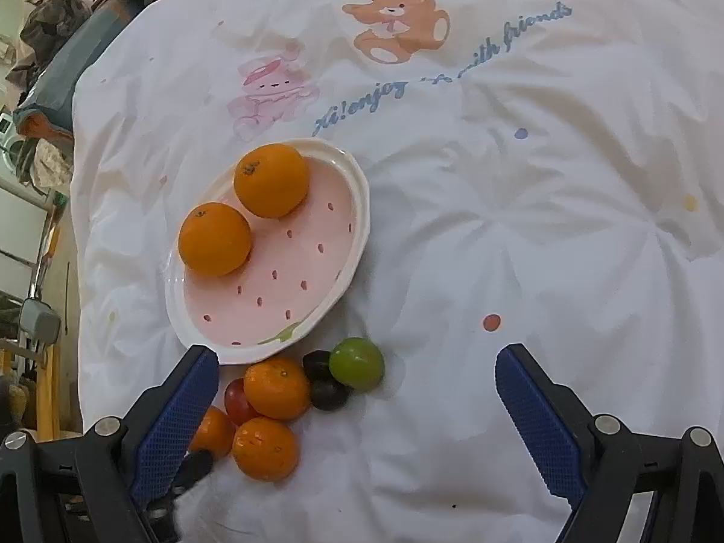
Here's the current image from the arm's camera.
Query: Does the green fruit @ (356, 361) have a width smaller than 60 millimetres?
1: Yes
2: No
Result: 1
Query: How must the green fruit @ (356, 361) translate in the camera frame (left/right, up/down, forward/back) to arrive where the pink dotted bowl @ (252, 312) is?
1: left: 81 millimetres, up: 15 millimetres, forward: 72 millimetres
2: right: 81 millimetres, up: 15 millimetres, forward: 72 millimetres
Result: 1
